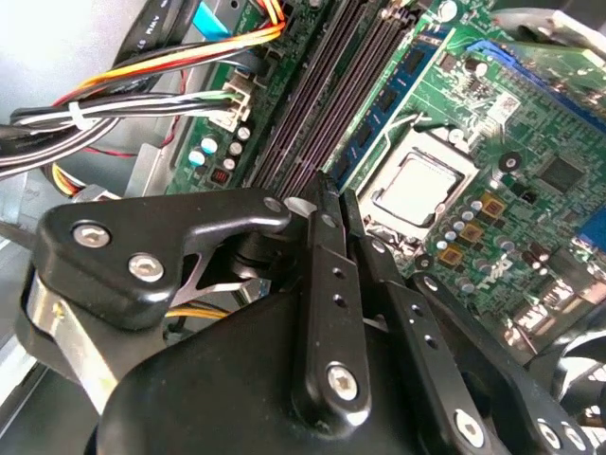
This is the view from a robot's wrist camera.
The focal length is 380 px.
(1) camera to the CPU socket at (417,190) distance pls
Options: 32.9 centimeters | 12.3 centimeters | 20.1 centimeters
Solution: 20.1 centimeters
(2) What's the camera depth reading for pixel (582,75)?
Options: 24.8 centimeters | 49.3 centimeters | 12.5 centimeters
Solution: 12.5 centimeters
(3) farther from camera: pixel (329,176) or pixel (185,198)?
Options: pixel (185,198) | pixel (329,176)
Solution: pixel (329,176)
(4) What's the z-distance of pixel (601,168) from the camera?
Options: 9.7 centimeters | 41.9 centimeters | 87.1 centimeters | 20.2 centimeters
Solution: 20.2 centimeters
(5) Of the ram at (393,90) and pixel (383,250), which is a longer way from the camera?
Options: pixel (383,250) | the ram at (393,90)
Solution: the ram at (393,90)
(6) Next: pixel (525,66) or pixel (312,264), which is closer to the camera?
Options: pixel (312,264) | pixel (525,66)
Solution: pixel (312,264)
